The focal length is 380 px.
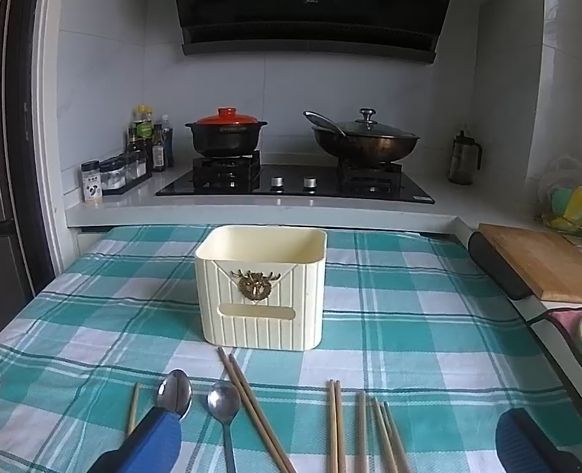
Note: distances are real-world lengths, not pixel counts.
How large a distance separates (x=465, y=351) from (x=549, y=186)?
2.148ft

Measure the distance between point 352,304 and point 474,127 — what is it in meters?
1.03

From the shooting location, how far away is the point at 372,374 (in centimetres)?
43.7

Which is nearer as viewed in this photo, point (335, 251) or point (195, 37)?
point (335, 251)

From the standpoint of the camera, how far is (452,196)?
1062 mm

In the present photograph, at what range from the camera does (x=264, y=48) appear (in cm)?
124.0

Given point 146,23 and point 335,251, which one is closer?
point 335,251

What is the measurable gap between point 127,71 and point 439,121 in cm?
117.2

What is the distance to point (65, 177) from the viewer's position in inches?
36.44

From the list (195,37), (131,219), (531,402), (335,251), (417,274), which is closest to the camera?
(531,402)

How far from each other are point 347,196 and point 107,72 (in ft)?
2.90

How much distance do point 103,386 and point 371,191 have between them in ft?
2.80

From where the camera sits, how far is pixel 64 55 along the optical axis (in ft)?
2.71

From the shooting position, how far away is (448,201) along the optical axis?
3.312ft

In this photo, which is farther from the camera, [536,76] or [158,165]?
[158,165]

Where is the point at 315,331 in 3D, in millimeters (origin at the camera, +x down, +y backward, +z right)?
(121, -481, 31)

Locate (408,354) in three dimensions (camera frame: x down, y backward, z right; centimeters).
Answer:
(15.5, -47.3, 15.4)

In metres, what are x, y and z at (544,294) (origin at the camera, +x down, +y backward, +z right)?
(0.075, -0.474, 0.375)

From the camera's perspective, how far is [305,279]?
1.458 ft

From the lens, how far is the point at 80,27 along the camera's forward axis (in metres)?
0.87

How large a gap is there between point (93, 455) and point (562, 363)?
58.3 centimetres

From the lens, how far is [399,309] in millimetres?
581

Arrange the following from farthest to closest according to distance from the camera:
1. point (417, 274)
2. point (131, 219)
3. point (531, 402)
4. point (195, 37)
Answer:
point (195, 37) > point (131, 219) > point (417, 274) > point (531, 402)
